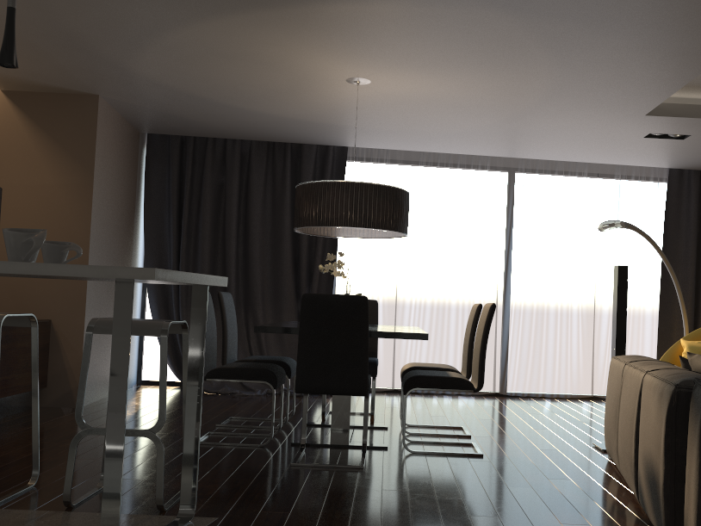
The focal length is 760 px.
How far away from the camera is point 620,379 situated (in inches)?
166

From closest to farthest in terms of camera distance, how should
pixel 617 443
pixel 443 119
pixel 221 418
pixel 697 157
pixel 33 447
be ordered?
1. pixel 33 447
2. pixel 617 443
3. pixel 221 418
4. pixel 443 119
5. pixel 697 157

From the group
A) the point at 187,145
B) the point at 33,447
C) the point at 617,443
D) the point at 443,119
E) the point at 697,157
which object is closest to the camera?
the point at 33,447

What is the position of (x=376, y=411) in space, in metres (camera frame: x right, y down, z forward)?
(0.23, 1.29, 6.57)

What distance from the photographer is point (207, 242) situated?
773 centimetres

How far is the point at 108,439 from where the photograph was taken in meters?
2.56

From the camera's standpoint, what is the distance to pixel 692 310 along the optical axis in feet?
25.5

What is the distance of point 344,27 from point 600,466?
302 cm

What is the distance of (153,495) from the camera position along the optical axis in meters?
3.51

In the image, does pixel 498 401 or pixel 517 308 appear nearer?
pixel 498 401

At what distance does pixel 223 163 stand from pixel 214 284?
16.4 feet

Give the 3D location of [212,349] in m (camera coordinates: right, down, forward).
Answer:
(-0.90, 0.56, 5.03)

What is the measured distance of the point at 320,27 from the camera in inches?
174

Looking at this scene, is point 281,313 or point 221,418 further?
point 281,313

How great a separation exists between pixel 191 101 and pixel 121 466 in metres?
4.24

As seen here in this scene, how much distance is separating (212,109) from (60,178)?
52.3 inches

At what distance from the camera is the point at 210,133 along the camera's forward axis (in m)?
7.45

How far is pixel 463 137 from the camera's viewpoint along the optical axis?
6.93 meters

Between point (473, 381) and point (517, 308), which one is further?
point (517, 308)

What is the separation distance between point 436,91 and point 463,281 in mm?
3025

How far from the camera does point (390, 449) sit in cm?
480

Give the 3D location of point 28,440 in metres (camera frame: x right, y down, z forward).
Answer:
(-1.95, 1.08, 4.73)

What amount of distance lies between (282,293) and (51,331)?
2.36 meters
